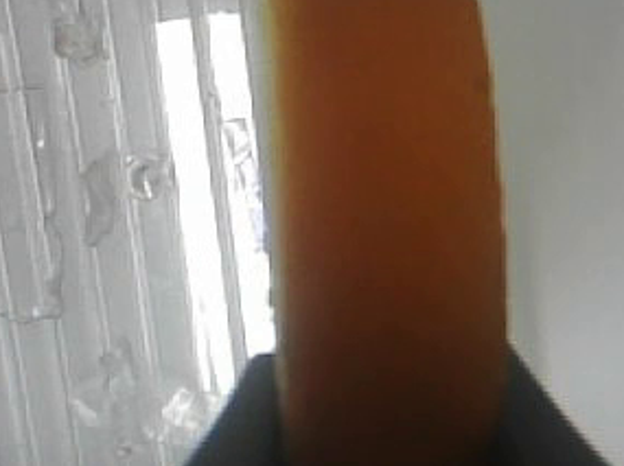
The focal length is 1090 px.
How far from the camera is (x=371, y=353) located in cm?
8.8

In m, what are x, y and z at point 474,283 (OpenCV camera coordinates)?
(0.013, 0.004, 0.088)

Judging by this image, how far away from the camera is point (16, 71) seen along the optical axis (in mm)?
241

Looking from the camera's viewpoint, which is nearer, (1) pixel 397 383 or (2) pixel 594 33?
(1) pixel 397 383

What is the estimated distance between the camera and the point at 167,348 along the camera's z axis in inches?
9.94

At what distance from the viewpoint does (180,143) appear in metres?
0.238

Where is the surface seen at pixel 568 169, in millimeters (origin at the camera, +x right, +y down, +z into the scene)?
(53, -13, 223)

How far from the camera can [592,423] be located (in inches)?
9.36

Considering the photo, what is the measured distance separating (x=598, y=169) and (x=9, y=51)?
0.128 m

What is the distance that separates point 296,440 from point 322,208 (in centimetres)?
1.9

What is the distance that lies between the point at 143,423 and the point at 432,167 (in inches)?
7.31

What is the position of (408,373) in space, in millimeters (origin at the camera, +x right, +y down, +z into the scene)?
(8, 11, 89)

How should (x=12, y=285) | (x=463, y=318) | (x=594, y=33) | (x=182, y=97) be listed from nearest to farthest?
(x=463, y=318) < (x=594, y=33) < (x=182, y=97) < (x=12, y=285)

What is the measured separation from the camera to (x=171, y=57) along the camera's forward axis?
233 mm

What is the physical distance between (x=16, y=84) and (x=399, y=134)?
0.172m

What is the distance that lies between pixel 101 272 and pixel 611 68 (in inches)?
4.74

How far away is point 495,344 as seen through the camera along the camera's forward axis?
91 mm

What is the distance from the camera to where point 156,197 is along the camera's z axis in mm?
243

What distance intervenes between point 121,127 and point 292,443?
0.508 feet

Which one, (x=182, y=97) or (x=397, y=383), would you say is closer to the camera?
(x=397, y=383)

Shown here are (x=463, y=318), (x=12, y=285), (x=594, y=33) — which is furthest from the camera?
(x=12, y=285)

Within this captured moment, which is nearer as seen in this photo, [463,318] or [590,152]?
[463,318]

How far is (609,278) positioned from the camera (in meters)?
0.228
